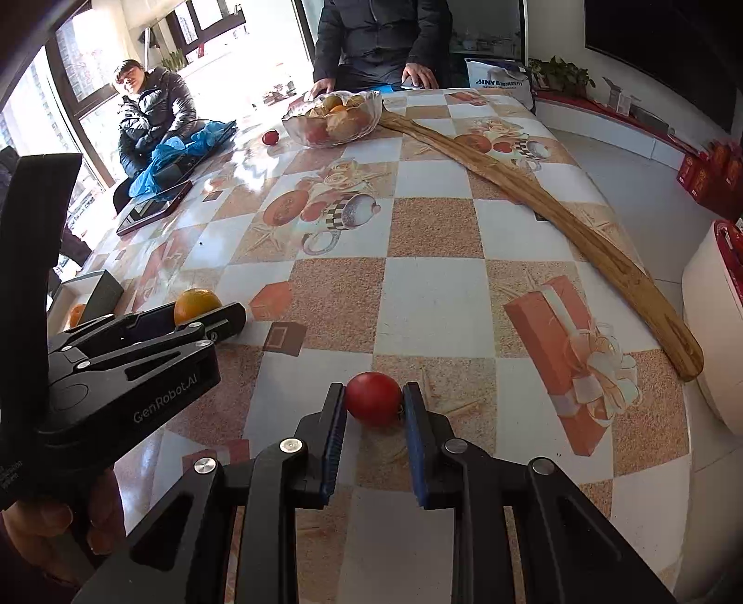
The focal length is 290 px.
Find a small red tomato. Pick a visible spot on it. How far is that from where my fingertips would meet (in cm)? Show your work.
Where the fingertips would meet: at (376, 396), depth ≈ 12.9 cm
Small red tomato: at (372, 399), depth ≈ 10.7 cm
Ahead = object depth - fingertip depth = 10.7 - 12.9 = -2.2 cm
Right of the fingertips ≈ -0.2 cm
Down from the fingertips ≈ -0.5 cm
Straight-line distance = √(ahead² + right² + down²) = √((-2.2)² + (-0.2)² + (-0.5)²) = 2.3 cm
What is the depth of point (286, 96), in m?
0.93
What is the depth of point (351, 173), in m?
0.24
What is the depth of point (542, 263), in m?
0.16
